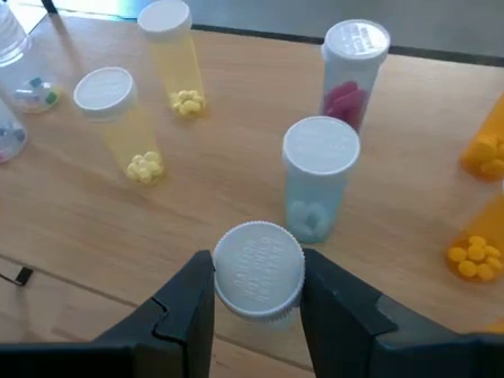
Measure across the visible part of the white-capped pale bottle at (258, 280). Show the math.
Real size: about 2.7 cm
Edge pixels: (258, 221), (258, 320)
Size in the image = 320 - 221 = 99 px
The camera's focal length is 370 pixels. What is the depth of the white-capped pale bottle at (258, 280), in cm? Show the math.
Depth = focal length * real size / size in the image = 370 * 2.7 / 99 = 10.1 cm
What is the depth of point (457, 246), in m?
0.16
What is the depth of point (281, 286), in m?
0.10
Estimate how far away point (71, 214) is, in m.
0.20
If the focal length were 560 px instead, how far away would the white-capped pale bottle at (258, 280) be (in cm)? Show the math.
Depth = focal length * real size / size in the image = 560 * 2.7 / 99 = 15.3 cm
